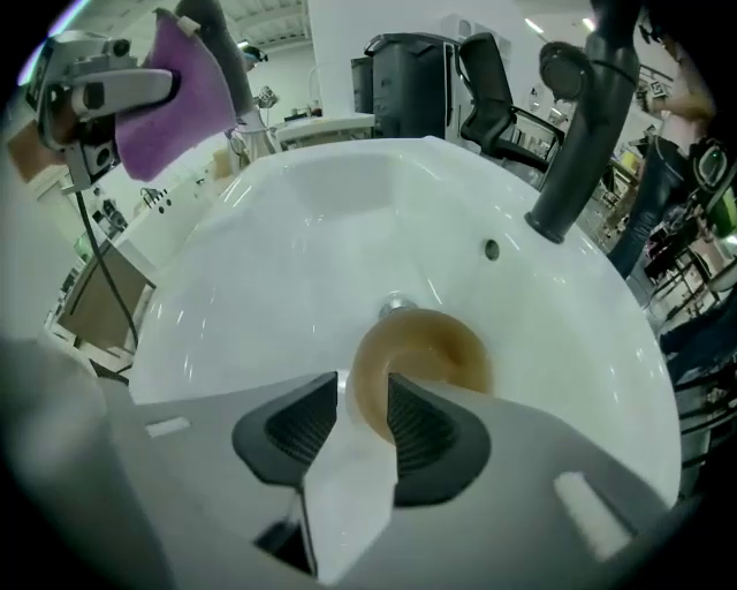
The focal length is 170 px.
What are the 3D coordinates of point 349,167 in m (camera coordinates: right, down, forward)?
(-0.023, -0.218, 0.275)

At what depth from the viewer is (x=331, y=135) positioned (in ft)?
2.32

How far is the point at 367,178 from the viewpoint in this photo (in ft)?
0.94

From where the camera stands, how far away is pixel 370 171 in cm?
28.2

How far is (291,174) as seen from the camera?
0.26 metres

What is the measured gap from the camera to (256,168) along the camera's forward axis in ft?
0.85

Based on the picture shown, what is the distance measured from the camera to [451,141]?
928 mm

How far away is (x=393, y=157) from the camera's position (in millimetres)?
270

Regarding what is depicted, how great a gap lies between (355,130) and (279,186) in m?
0.76

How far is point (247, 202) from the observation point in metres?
0.22

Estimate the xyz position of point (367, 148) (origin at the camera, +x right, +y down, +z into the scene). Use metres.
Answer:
(0.010, -0.269, 0.279)

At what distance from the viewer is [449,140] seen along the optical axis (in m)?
0.92

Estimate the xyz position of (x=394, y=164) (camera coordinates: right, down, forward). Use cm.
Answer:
(5.7, -22.7, 27.4)
